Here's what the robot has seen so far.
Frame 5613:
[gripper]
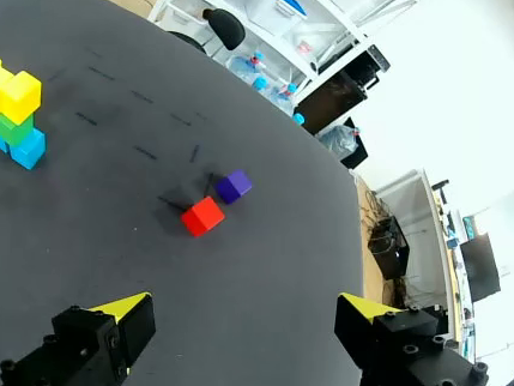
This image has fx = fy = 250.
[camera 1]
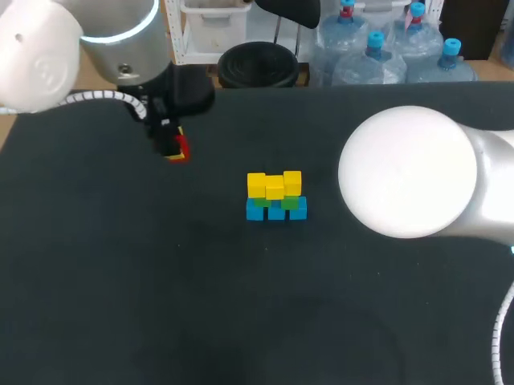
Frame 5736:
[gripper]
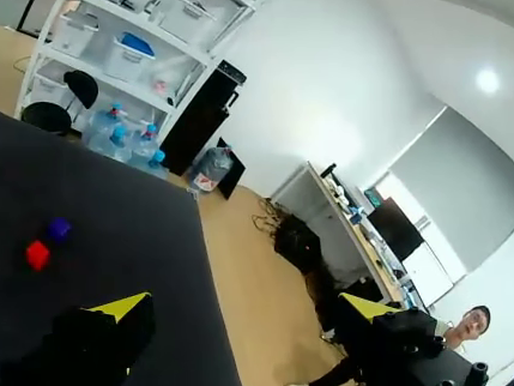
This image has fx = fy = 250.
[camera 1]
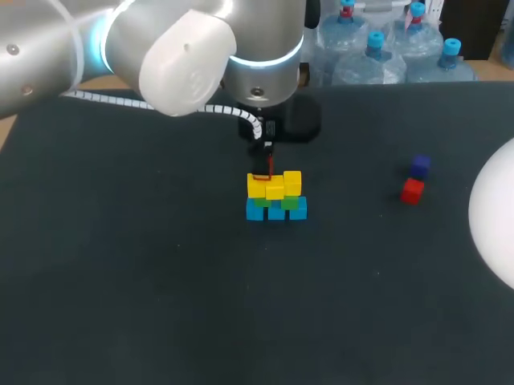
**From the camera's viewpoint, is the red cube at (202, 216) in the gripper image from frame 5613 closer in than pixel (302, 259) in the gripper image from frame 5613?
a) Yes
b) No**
a)

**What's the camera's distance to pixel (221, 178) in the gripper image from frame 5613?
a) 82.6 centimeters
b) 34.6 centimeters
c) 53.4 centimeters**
b)

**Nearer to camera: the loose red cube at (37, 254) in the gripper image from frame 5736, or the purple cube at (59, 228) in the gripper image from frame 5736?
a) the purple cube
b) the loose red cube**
b)

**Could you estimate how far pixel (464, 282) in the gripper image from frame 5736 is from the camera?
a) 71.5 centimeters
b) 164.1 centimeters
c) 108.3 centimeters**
b)

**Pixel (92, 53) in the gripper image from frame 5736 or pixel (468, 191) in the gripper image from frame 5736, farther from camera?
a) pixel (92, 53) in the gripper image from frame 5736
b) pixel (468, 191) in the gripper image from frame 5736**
b)

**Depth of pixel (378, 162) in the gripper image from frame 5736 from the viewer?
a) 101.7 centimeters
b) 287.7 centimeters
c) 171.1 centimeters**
b)

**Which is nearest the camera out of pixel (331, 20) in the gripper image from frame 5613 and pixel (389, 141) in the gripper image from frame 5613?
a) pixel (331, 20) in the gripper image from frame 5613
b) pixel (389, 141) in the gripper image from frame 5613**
a)

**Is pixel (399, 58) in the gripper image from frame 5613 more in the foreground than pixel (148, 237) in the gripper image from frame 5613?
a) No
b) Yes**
a)

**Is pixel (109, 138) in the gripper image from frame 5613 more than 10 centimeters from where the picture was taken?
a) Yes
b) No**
a)

